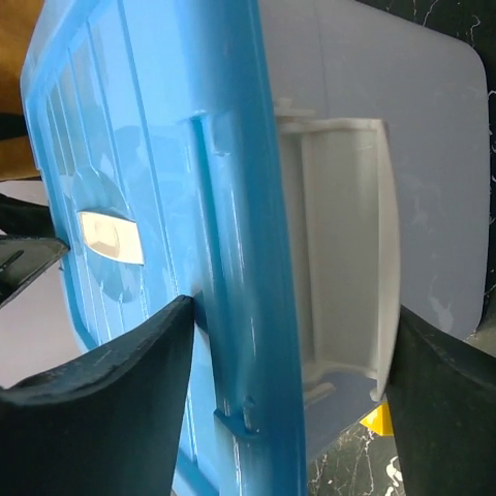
The sideways correction needed to align the end effector with the blue lid near (149, 111) is 4.7 cm left.
For the fingertips to be even with the blue lid near (149, 111), the arm must advance 4.3 cm.
